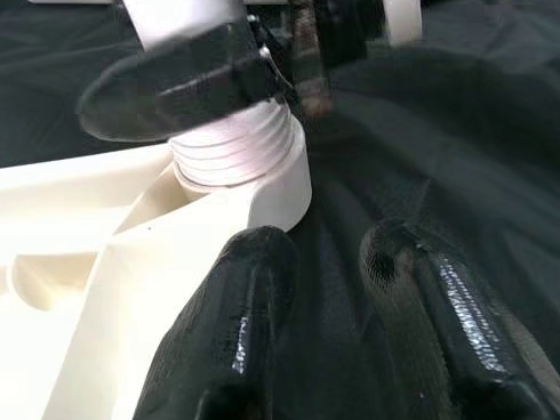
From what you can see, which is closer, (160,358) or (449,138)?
(160,358)

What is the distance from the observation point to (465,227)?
0.675 feet

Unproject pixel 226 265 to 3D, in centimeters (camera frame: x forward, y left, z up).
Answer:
(7.8, 0.9, -0.9)

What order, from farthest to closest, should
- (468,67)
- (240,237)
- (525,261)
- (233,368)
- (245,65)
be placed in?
(468,67) → (525,261) → (245,65) → (240,237) → (233,368)

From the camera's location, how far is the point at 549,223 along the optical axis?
19.9cm

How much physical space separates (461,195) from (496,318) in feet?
0.545

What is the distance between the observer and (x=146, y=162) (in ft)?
0.681

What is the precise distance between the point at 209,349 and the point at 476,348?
3.5cm

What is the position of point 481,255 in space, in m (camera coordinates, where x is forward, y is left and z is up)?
(0.195, -0.086, -0.019)

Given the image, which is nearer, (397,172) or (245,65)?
(245,65)

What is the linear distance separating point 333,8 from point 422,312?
10.3cm

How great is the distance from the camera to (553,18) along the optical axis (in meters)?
0.296

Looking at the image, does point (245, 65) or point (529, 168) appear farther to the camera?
point (529, 168)

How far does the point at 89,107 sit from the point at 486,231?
0.544ft

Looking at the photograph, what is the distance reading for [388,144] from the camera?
0.250 meters

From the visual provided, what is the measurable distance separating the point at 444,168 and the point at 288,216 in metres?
0.087

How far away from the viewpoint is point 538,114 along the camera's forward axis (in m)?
0.245

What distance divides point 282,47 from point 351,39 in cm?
2.4

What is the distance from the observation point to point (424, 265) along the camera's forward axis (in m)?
0.073

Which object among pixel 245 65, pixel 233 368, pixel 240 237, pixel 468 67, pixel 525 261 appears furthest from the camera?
pixel 468 67

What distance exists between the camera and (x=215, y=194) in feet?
0.584

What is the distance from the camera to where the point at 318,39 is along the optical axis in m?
0.137

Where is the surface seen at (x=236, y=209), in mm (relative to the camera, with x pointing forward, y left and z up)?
(171, 16, 0)
